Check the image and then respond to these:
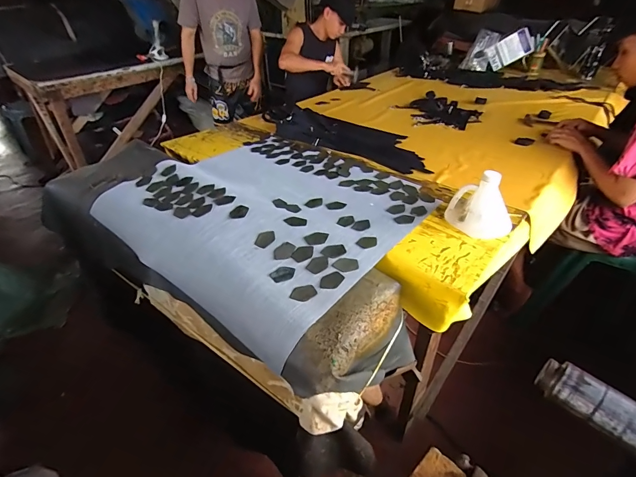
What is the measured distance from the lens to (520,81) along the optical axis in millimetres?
2063

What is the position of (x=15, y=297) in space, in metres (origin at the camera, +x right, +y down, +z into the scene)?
(-1.492, 0.293, 1.703)

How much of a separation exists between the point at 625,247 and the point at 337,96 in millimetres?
1485

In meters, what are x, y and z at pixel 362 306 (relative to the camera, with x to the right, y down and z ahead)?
(0.090, 0.137, 0.697)

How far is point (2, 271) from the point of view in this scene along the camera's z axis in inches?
66.95

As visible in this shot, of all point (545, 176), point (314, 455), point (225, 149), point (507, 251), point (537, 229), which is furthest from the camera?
point (225, 149)

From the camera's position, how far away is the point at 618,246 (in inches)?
48.41

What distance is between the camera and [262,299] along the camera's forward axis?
698 millimetres

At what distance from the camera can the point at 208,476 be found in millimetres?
972

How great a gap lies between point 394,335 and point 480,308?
496mm

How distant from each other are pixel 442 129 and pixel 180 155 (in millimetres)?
1059

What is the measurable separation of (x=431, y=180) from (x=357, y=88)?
1242mm

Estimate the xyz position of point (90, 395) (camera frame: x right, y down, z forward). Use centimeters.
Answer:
(-104.2, 71.9, 158.4)

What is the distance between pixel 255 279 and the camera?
0.725 m

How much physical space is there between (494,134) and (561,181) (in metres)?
0.379

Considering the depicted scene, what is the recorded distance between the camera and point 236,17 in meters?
2.345

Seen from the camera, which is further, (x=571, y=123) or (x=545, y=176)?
(x=571, y=123)

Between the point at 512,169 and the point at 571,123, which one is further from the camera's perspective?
the point at 571,123

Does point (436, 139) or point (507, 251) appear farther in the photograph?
point (436, 139)

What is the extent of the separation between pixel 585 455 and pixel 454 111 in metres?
1.435

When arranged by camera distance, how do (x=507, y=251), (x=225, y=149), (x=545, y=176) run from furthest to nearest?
(x=225, y=149) → (x=545, y=176) → (x=507, y=251)

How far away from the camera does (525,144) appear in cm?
134.2

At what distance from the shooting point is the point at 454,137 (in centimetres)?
138.2
